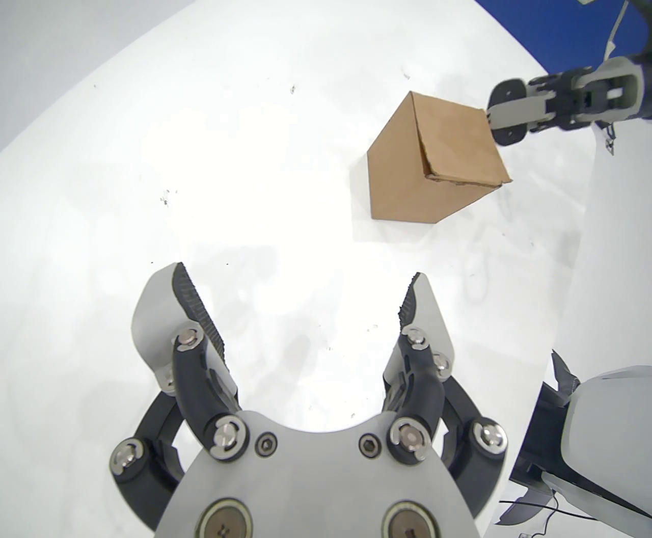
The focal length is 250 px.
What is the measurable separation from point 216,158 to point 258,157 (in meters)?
0.038

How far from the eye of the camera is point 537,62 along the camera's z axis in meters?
0.409

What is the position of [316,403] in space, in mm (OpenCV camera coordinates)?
(-1, 112, 211)

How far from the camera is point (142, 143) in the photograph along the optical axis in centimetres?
20.6

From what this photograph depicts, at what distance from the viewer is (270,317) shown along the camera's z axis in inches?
8.38

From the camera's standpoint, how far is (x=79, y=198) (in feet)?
0.609

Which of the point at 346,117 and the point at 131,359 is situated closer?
the point at 131,359

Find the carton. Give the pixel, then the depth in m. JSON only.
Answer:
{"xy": [433, 162], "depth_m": 0.179}

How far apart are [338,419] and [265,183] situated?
0.227 metres

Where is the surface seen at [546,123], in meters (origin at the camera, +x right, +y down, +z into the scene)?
(0.202, -0.134, 0.196)

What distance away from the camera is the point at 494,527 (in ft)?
2.114

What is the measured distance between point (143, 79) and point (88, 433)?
1.000ft

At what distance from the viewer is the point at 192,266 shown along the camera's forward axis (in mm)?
202

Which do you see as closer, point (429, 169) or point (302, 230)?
point (429, 169)

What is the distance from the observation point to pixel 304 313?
22.1cm

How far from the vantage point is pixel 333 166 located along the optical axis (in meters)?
0.254

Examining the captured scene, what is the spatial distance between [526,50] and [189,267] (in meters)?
0.684

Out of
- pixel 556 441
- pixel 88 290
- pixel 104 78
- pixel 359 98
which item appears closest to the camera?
pixel 88 290
